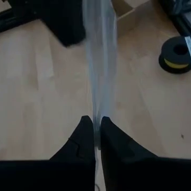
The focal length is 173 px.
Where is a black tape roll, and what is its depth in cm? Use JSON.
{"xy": [177, 54], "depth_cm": 33.3}
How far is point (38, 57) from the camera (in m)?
0.454
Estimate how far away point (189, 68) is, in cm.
33.5
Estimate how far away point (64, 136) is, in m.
0.343
